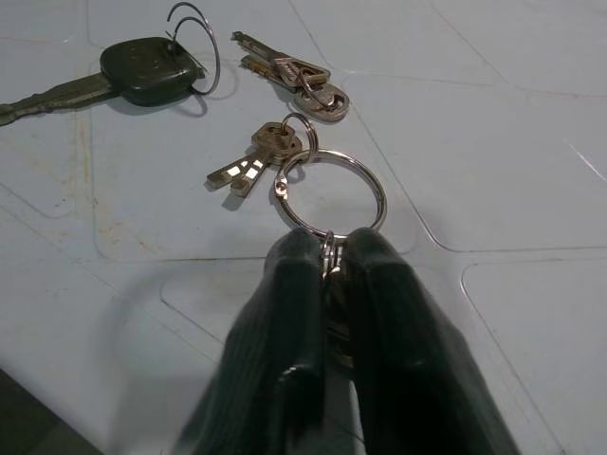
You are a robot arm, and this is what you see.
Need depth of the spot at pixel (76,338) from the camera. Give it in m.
Estimated at 0.093 metres.
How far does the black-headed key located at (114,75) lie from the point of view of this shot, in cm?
Estimated at 14.3 centimetres.
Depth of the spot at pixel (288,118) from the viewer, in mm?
Its depth is about 151 millimetres.
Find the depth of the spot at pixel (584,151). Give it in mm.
Close to 194 millimetres.
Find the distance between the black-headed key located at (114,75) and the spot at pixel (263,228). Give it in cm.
They're about 8.3 centimetres apart.
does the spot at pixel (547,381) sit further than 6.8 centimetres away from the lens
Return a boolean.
true
